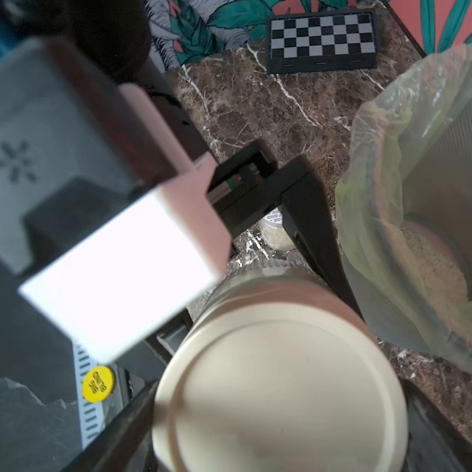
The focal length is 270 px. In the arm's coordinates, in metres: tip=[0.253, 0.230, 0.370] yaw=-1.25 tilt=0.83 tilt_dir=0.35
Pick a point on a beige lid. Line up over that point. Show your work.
Beige lid: at (277, 392)
Spot straight below the gripper: (277, 392)
Gap right in the picture: about 0.001 m
Gap up in the picture: about 0.002 m
Picture right, in the arm's axes = (cos(yaw), sin(yaw)) = (cos(-1.25), sin(-1.25)) = (0.315, -0.949)
Picture up, in the arm's axes = (-sin(yaw), cos(yaw)) = (0.949, 0.315)
Move = gap right * picture right + gap up * picture up = 0.001 * (0.315, -0.949) + 0.002 * (0.949, 0.315) = (0.002, 0.000) m
Goal = tip + move = (0.253, 0.230) + (0.002, 0.000) = (0.255, 0.230) m
Distance to move = sqrt(0.002^2 + 0.000^2) = 0.002 m
Lined up before moving (within 0.02 m)? 0.002 < 0.02, so yes
